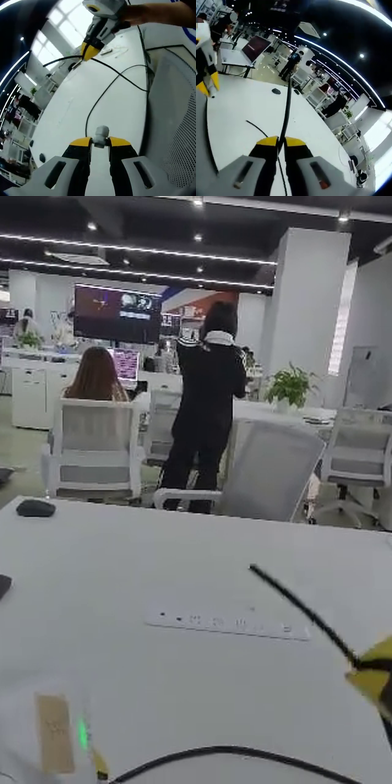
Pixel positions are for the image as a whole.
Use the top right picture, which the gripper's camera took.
<question>in the picture how much farther away pixel (325, 76) is than pixel (335, 127)
[feet]</question>
<answer>Around 12.4 feet deeper.</answer>
<question>In this image, which is closer: pixel (275, 87) or pixel (322, 34)?</question>
<answer>That's pixel (275, 87).</answer>
<question>Say the depth of pixel (331, 87). [feet]</question>
<answer>It's roughly 10.0 feet from the lens.</answer>
<question>I'd like the distance from the camera to pixel (323, 33). [feet]</question>
<answer>Approximately 9.2 feet.</answer>
<question>Work out how far pixel (240, 114) is from the camera's viewpoint. [feet]</question>
<answer>Pixel (240, 114) sits about 1.3 feet away.</answer>
<question>How far do you reckon pixel (322, 34) is from pixel (323, 33)? [feet]</question>
<answer>About 0.2 feet apart.</answer>
